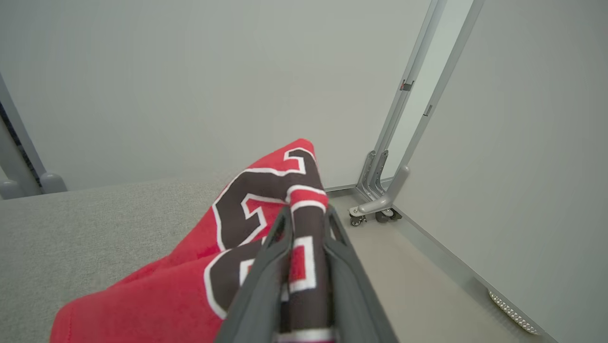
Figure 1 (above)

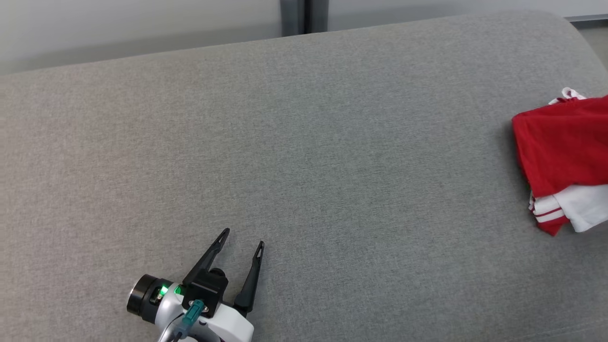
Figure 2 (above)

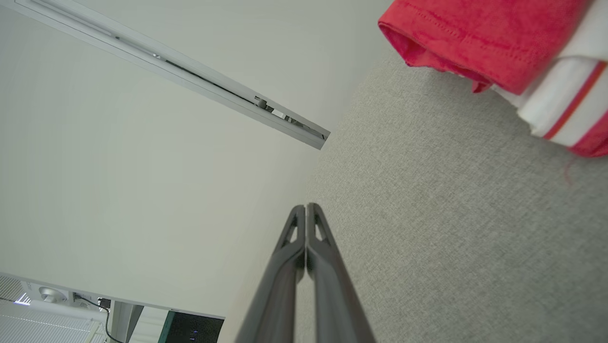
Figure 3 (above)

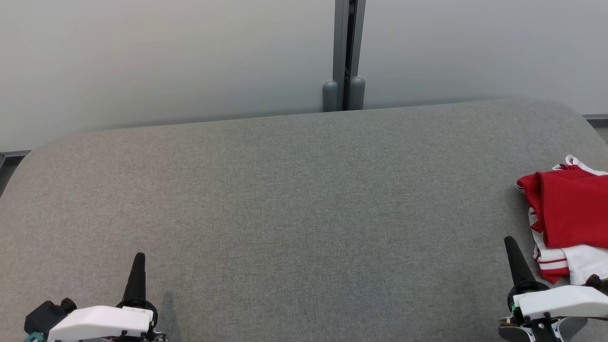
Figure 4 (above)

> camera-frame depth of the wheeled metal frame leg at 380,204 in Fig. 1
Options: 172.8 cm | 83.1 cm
83.1 cm
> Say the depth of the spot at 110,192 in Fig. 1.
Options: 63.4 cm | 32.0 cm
32.0 cm
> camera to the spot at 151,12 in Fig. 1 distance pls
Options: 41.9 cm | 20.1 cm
41.9 cm
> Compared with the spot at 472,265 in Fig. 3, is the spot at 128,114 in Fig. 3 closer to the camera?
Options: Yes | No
No
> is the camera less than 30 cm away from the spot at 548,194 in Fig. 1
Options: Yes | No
No
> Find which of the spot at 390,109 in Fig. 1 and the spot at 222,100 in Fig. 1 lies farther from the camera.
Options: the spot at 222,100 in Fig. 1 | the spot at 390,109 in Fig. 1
the spot at 390,109 in Fig. 1
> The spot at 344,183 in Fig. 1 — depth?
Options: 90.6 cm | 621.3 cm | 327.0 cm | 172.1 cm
90.6 cm
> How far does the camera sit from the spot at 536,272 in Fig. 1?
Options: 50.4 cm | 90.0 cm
50.4 cm
